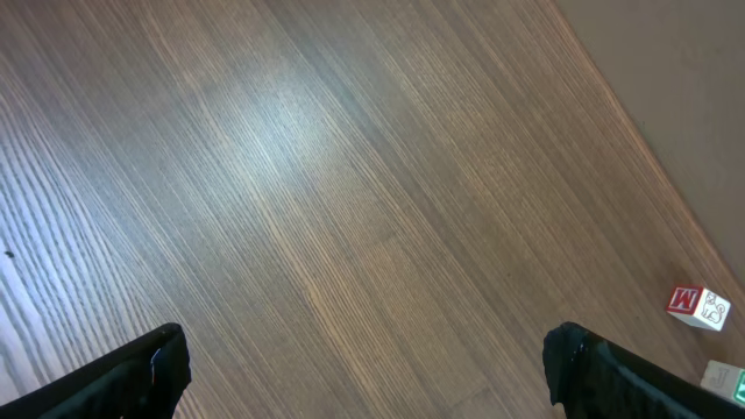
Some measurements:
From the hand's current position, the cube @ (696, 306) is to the right.
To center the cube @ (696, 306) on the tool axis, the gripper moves 12 inches to the right and 6 inches down.
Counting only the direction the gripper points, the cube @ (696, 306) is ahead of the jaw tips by 8 inches.
